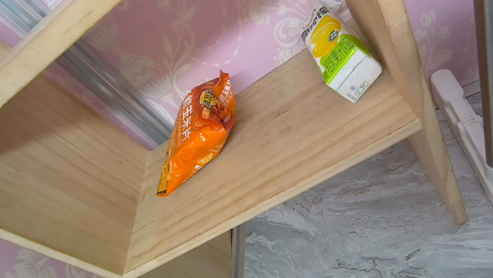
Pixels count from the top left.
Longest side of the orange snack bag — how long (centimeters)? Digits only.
14.5
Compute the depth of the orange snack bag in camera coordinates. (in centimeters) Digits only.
35.8
